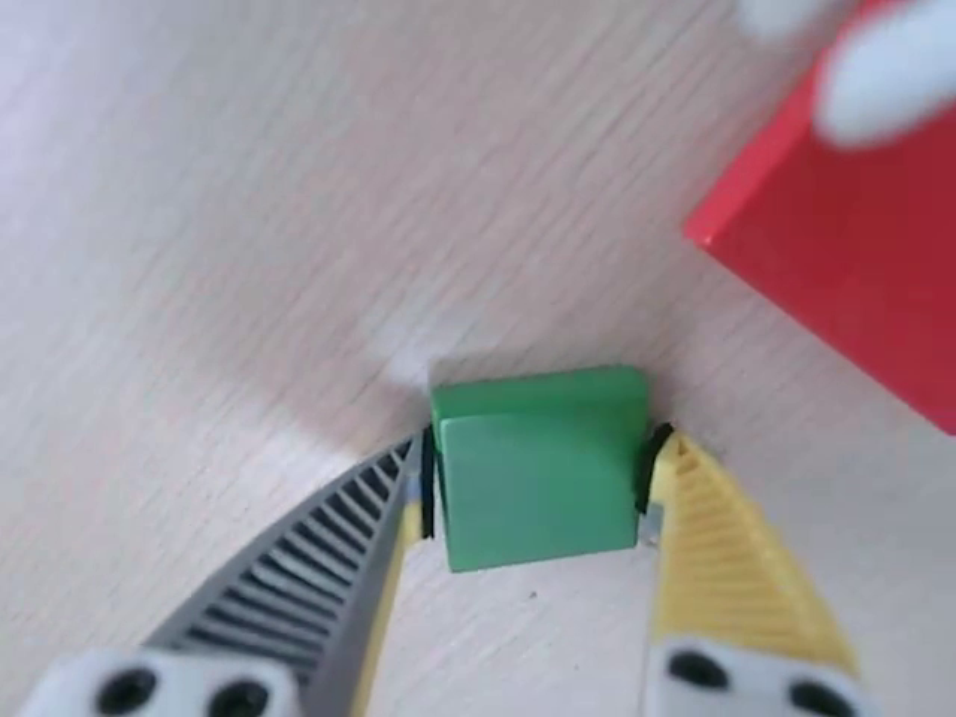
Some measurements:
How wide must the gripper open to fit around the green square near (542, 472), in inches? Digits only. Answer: 1.5
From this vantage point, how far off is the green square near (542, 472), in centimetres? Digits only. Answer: 13.0
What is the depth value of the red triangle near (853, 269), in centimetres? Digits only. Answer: 11.1
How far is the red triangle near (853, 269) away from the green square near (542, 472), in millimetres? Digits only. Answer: 63
